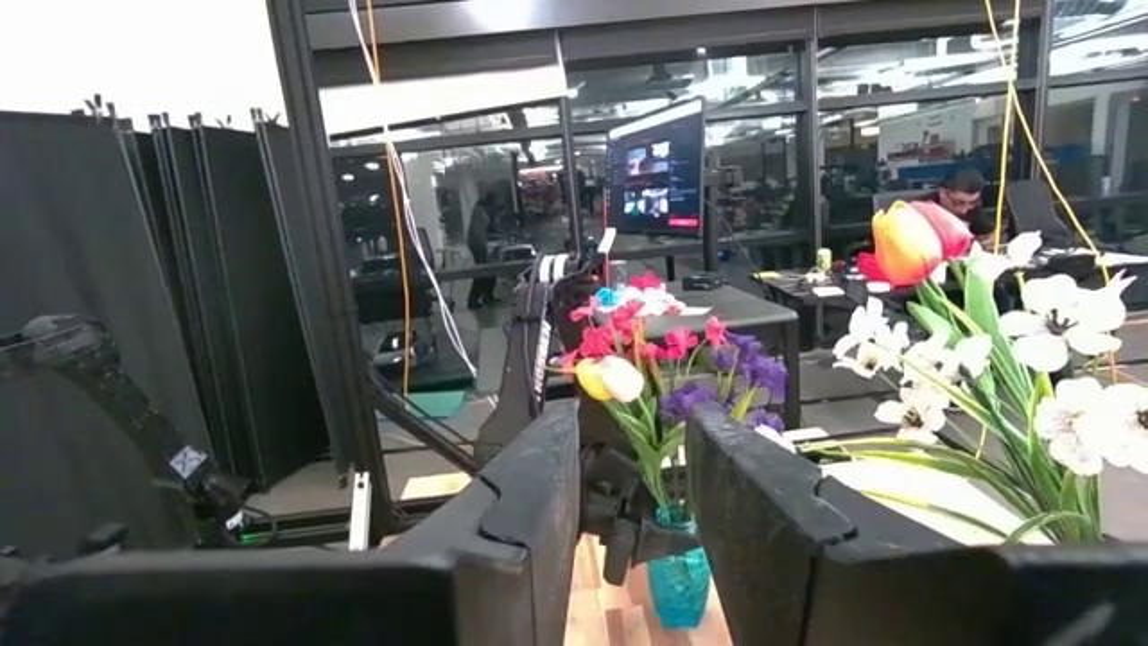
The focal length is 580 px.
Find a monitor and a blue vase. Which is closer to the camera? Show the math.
Monitor: at (655, 146), depth ≈ 145.4 cm
Blue vase: at (678, 573), depth ≈ 63.0 cm
Compare the depths: 63.0 < 145.4
Answer: blue vase
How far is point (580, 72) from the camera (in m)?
3.433
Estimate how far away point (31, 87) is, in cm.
188.6
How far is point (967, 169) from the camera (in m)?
3.039
